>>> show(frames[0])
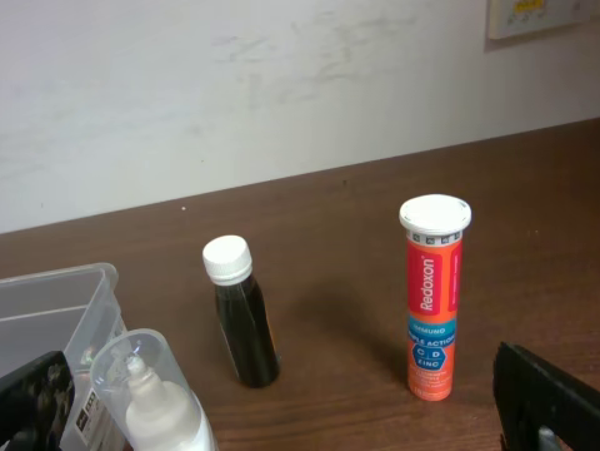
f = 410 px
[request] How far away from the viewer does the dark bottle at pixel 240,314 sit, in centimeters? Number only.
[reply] 26.6
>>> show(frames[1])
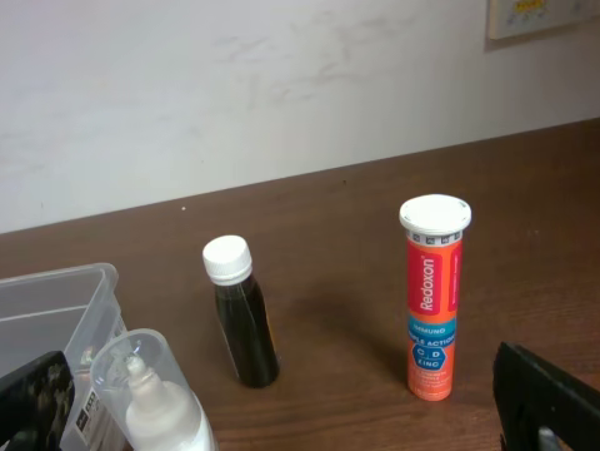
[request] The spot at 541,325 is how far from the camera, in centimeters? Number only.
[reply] 31.5
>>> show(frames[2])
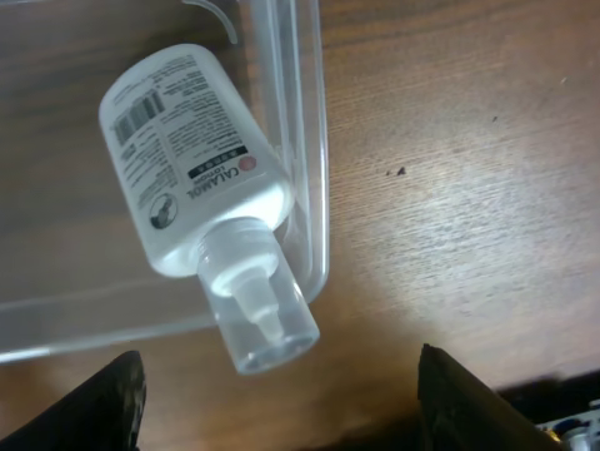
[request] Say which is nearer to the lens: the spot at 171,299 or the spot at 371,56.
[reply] spot at 371,56
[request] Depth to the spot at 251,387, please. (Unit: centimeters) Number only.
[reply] 31.1
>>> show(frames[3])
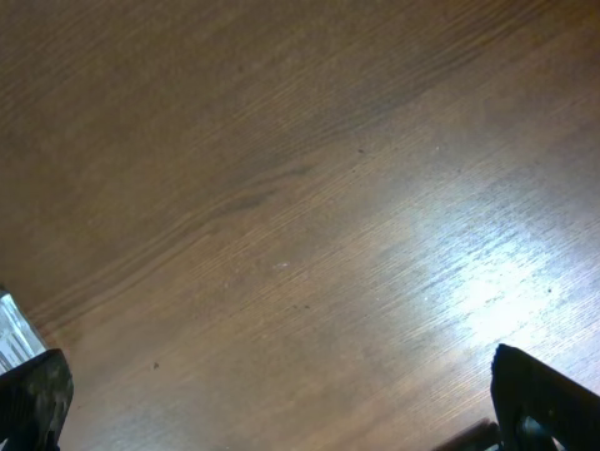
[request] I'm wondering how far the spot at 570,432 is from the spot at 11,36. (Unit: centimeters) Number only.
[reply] 40.2
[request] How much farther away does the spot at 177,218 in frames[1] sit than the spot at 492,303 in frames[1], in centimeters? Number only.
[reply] 23.2
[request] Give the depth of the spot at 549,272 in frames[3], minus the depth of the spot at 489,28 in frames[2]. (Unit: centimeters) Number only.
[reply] 16.9
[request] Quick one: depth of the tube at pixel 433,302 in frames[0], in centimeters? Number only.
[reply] 22.9
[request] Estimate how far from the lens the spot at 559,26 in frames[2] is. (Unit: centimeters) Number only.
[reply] 23.3
